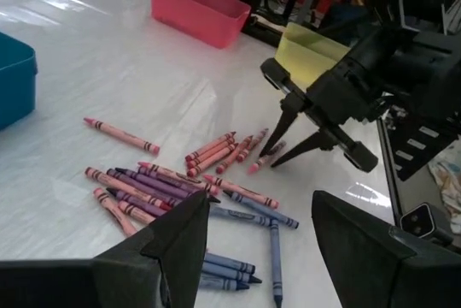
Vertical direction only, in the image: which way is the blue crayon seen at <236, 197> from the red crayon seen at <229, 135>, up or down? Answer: down
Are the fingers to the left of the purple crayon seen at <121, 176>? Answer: No
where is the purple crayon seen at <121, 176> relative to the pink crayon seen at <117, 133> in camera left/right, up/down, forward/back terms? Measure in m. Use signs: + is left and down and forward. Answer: [-0.021, +0.047, -0.039]
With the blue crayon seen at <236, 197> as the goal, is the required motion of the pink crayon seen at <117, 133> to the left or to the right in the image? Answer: right
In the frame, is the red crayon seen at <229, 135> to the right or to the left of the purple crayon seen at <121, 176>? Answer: right
